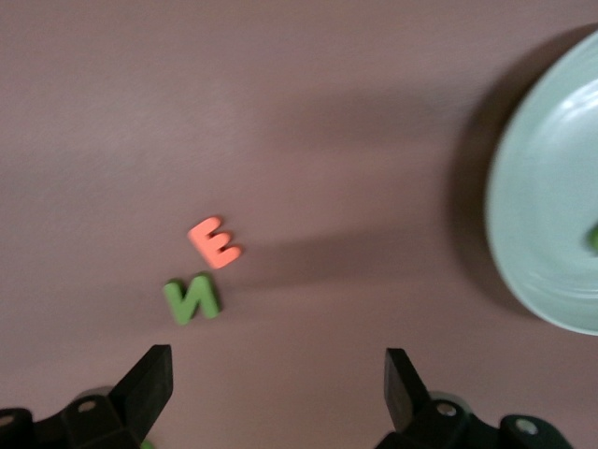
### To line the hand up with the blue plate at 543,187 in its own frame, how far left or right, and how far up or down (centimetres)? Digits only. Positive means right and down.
[16.7, -8.2]

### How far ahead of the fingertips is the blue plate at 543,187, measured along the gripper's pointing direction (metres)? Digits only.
0.076

